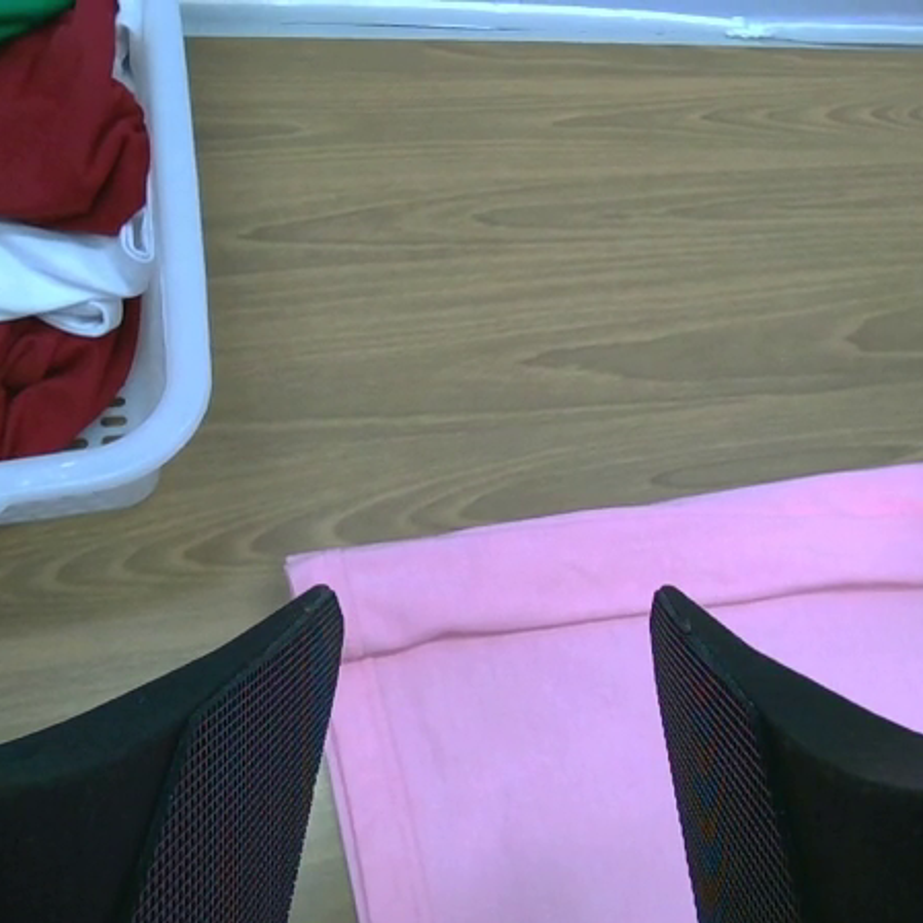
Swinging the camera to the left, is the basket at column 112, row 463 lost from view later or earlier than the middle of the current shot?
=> later
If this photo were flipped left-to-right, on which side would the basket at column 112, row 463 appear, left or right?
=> right
